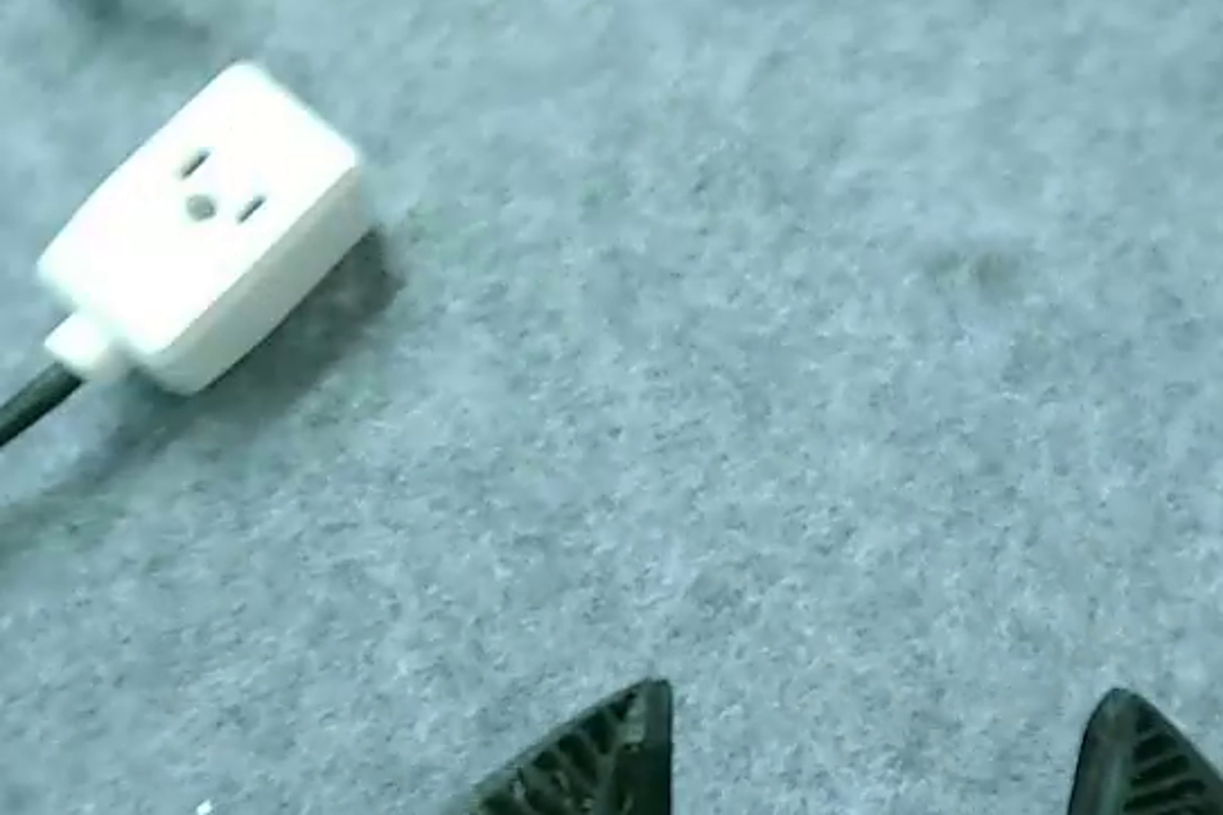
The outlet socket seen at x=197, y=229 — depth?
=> 162 millimeters
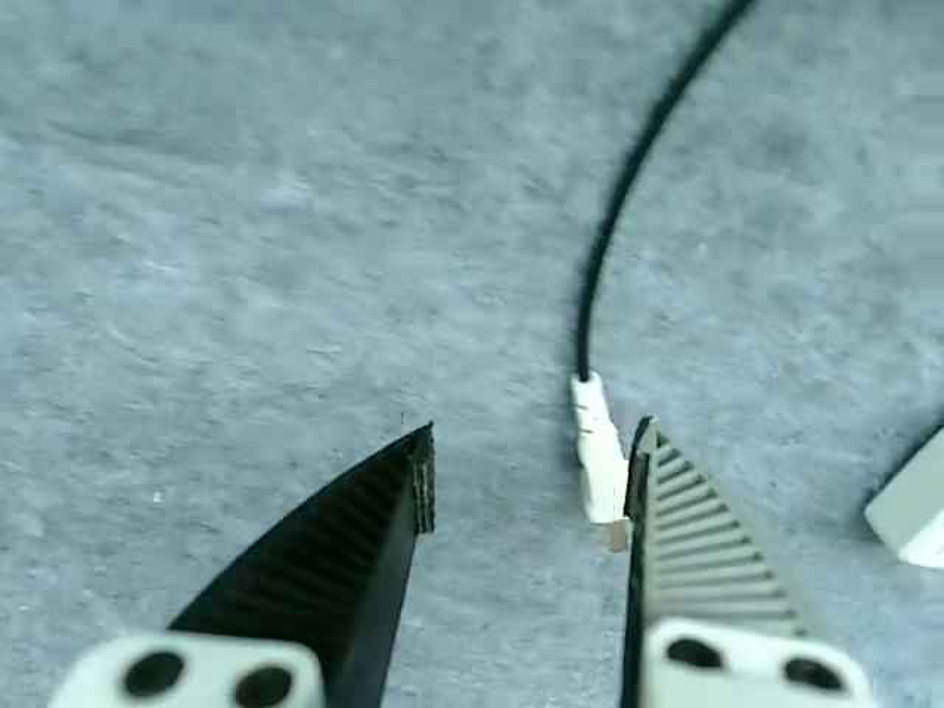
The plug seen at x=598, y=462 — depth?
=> 179 millimeters
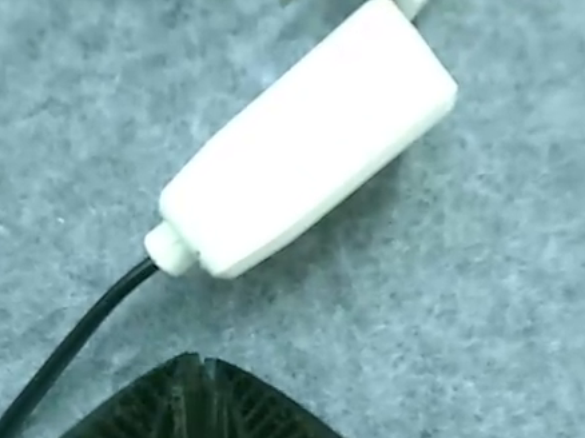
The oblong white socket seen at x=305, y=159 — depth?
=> 96 millimeters
